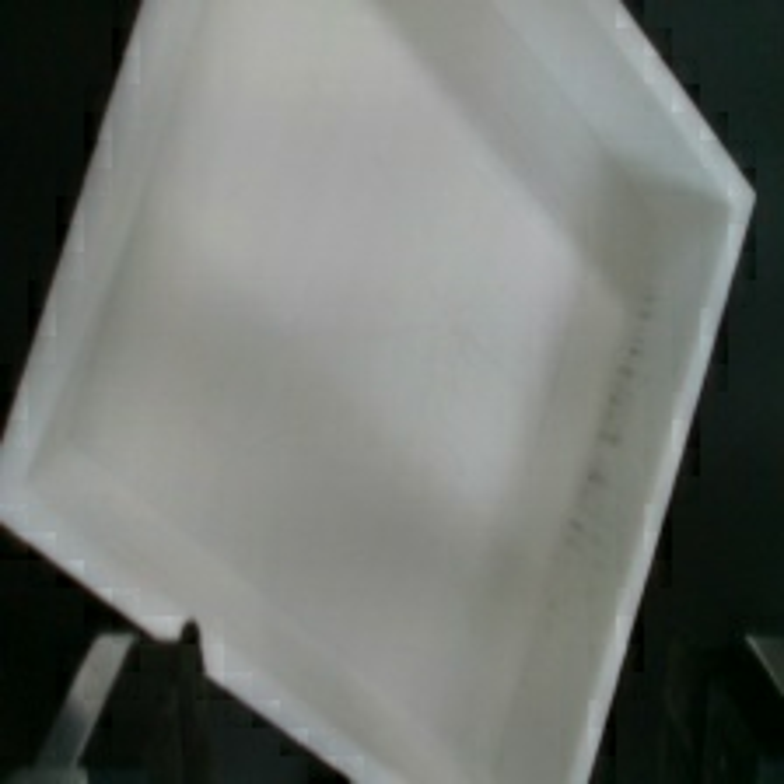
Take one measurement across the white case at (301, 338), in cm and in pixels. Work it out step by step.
Physical size ~ 12.3 cm
Opposite edges: (59, 268), (681, 448)
Apparent size = sqrt((681 - 59)**2 + (448 - 268)**2) = 648 px
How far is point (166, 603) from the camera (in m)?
0.098
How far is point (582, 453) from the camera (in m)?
0.139
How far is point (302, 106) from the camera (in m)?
0.119
